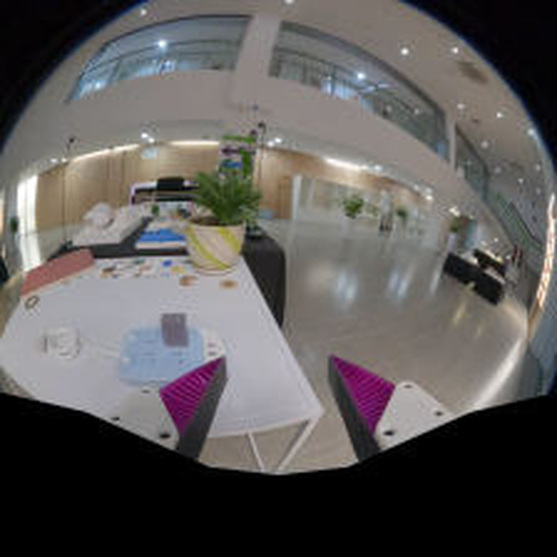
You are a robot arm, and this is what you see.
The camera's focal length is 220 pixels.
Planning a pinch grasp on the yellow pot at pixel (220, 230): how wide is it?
About 0.153 meters
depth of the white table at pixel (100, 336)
About 0.295 meters
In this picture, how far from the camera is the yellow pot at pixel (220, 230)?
About 0.529 meters
